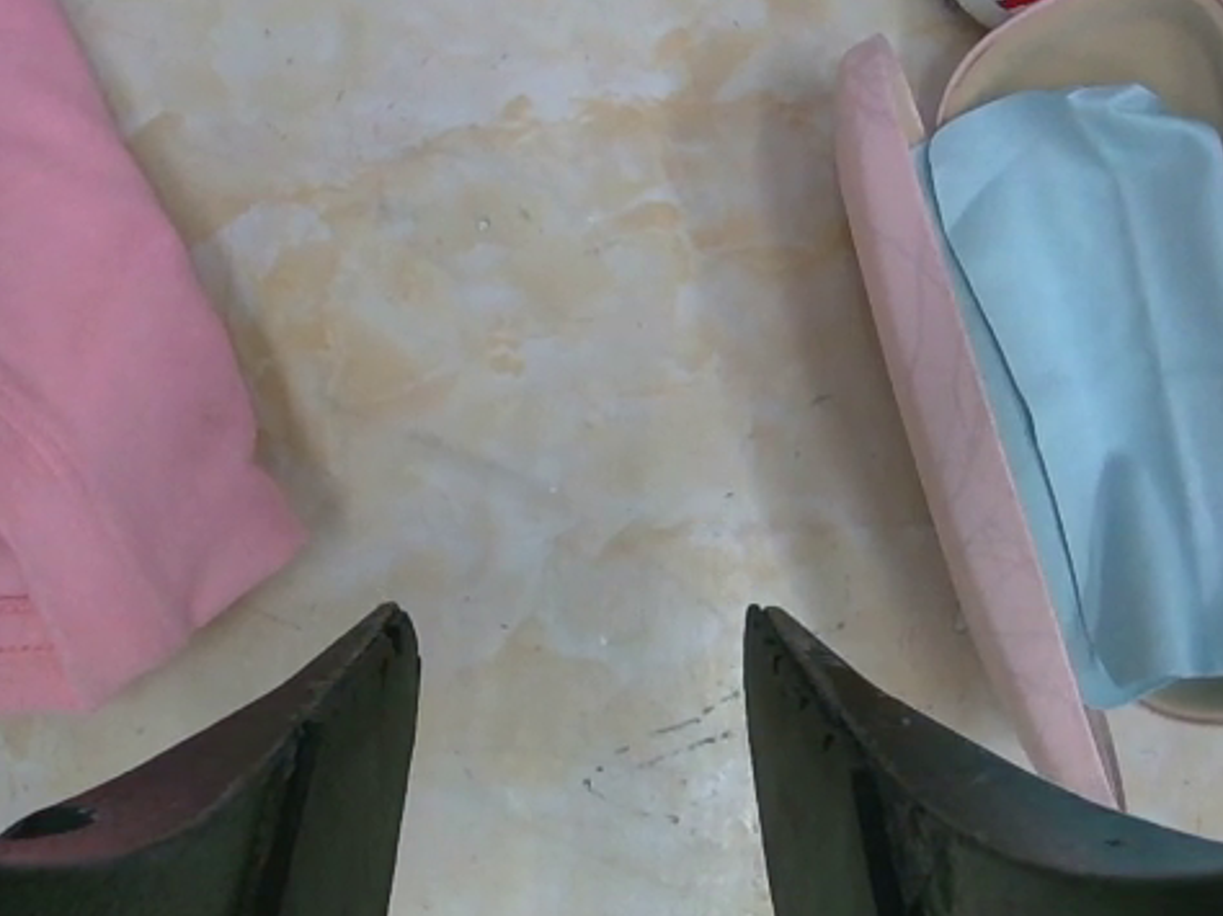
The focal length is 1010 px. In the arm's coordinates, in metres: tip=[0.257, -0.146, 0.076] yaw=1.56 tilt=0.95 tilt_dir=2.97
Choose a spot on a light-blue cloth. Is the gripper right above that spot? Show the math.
Light-blue cloth: at (1115, 321)
Where the gripper would land: (520, 615)
Offset right in the image ≈ 0.131 m
Offset up in the image ≈ 0.063 m
Image right, in the arm's axes = (cos(yaw), sin(yaw)) = (cos(1.56), sin(1.56)) = (0.011, 1.000)
Image up, in the arm's axes = (-sin(yaw), cos(yaw)) = (-1.000, 0.011)
Move = offset right * image right + offset up * image up = 0.131 * (0.011, 1.000) + 0.063 * (-1.000, 0.011) = (-0.062, 0.132) m
New position = tip + move = (0.257, -0.146) + (-0.062, 0.132) = (0.195, -0.014) m
Length of the move = sqrt((-0.062)^2 + 0.132^2) = 0.146 m
Lined up (within 0.02 m)? 0.146 >= 0.02, so no
